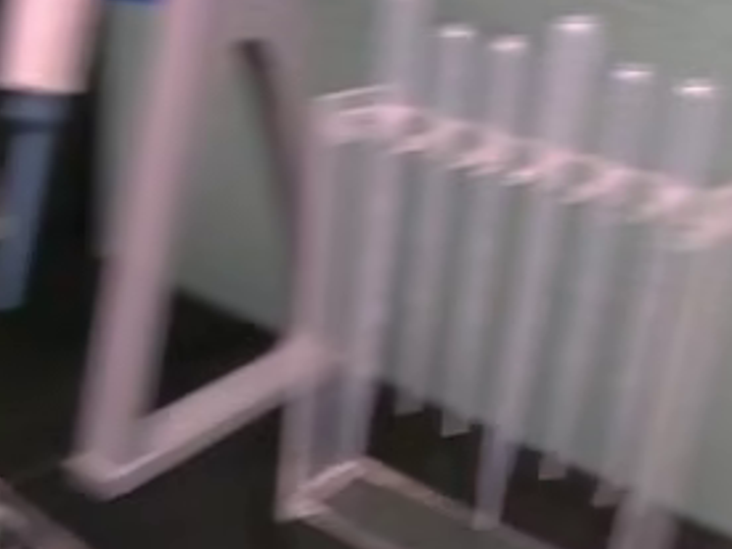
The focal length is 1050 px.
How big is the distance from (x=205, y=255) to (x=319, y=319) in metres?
0.691

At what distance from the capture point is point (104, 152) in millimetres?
1152

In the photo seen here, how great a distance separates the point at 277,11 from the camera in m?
0.456

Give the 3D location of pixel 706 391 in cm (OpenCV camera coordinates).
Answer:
(25.4, 8.7, 76.4)

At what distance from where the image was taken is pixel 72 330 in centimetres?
61.6

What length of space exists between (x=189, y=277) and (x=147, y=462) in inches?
26.14

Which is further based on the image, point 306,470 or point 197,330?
point 197,330

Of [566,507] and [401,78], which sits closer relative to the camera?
[401,78]

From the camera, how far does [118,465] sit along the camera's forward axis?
463 mm

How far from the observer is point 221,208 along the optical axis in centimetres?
106.5

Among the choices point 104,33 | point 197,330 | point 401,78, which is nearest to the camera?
point 401,78

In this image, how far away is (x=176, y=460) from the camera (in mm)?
492

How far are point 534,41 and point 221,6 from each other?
407 millimetres

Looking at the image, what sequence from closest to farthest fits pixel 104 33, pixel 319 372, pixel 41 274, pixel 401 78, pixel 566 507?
pixel 401 78
pixel 319 372
pixel 566 507
pixel 41 274
pixel 104 33

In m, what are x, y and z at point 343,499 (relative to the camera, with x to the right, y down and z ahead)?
(-0.010, 0.100, 0.464)

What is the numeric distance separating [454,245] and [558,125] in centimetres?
52.4

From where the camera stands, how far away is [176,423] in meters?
0.499

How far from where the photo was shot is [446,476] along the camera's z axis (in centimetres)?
49.4

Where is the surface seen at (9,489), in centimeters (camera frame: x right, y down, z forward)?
(-16.0, 9.7, 47.6)

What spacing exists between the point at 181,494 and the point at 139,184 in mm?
141

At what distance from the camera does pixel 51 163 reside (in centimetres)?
112.1

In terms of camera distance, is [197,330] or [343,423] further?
[197,330]

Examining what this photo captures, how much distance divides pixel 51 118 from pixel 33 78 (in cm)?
2.0
